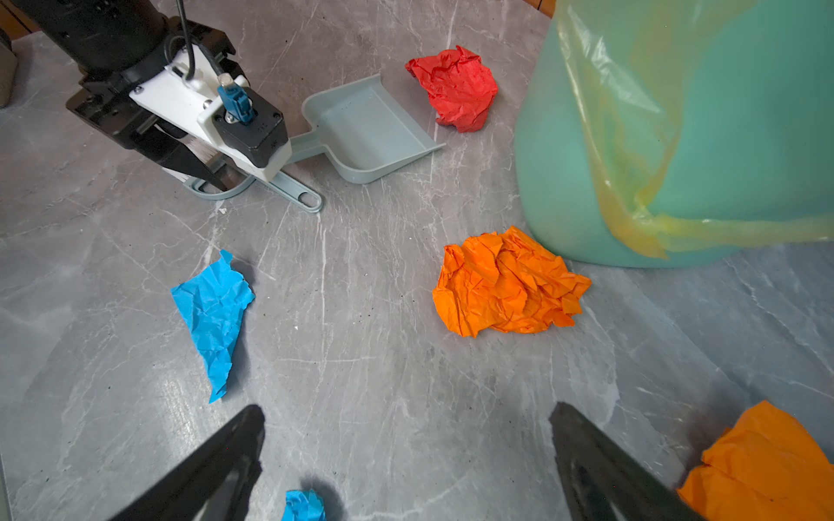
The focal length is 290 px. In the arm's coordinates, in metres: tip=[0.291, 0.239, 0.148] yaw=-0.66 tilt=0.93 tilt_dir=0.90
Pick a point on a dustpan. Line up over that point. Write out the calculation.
Dustpan: at (369, 130)
Where the gripper would land: (399, 411)
Error right in the image ~ -0.035 m
Error up in the image ~ 0.263 m
Image right, in the arm's axes = (cos(yaw), sin(yaw)) = (cos(-0.66), sin(-0.66)) = (0.790, -0.613)
Image up, in the arm's axes = (-sin(yaw), cos(yaw)) = (0.613, 0.790)
Move = error right * image right + error up * image up = -0.035 * (0.790, -0.613) + 0.263 * (0.613, 0.790) = (0.134, 0.229) m
Target = tip + move = (0.291, 0.239) + (0.134, 0.229) = (0.425, 0.468) m
Distance to move = sqrt(0.134**2 + 0.229**2) = 0.265 m
Lined up before the move (within 0.02 m)? 0.265 >= 0.02, so no
